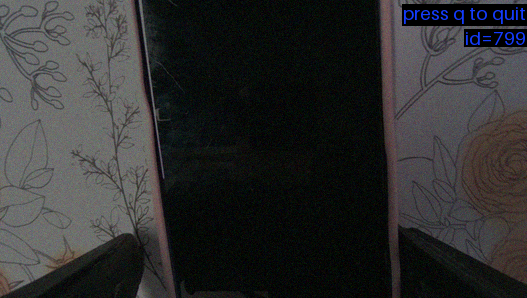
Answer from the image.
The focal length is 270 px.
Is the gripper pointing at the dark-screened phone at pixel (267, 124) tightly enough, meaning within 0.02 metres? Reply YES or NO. NO.
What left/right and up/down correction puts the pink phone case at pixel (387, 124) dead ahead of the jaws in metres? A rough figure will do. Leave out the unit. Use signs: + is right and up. [+0.04, +0.04]
